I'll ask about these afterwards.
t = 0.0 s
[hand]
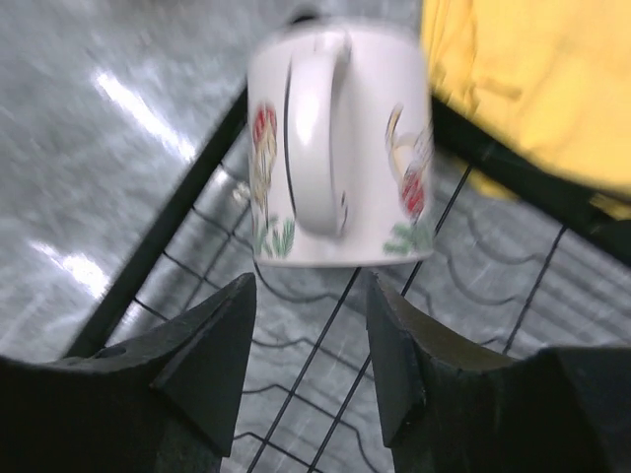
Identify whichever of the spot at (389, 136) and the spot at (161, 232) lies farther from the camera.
the spot at (161, 232)

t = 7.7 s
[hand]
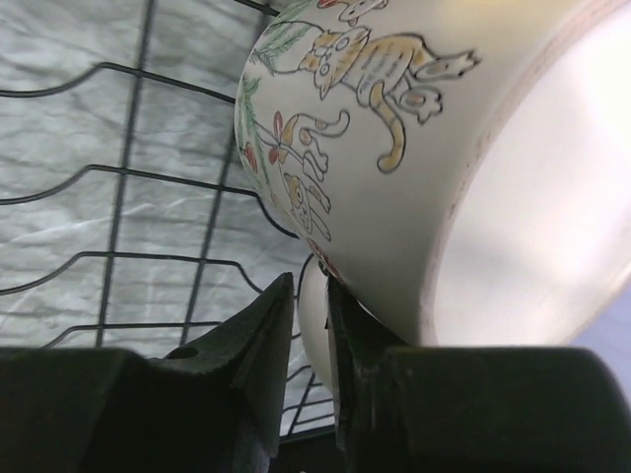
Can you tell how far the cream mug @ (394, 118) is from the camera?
approximately 0.076 m

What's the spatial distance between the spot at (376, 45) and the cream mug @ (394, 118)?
approximately 0.021 m

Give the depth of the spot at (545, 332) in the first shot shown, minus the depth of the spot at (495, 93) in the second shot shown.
0.247 m

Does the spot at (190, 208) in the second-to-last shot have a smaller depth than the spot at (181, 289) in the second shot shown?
no

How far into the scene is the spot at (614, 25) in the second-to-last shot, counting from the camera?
approximately 0.327 m

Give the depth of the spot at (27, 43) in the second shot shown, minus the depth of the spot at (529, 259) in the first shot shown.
-0.190 m

